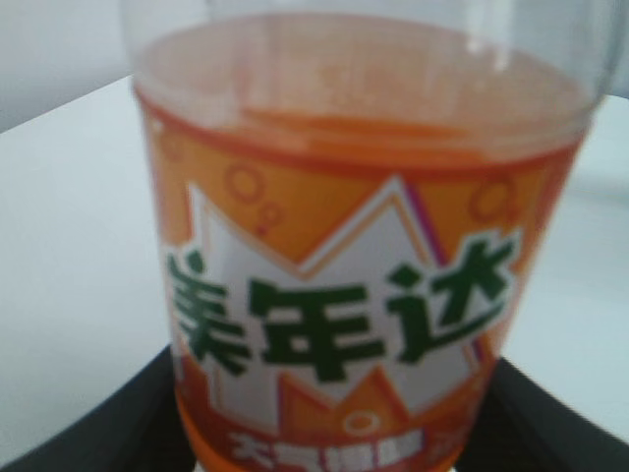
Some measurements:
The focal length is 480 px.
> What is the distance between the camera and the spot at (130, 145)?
14.1 in.
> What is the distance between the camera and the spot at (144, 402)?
3.3 in.
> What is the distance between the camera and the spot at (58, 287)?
9.3 in.
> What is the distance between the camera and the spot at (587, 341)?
8.5 in.
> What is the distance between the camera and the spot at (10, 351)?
8.1 in.
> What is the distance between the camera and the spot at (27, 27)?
16.4 in.
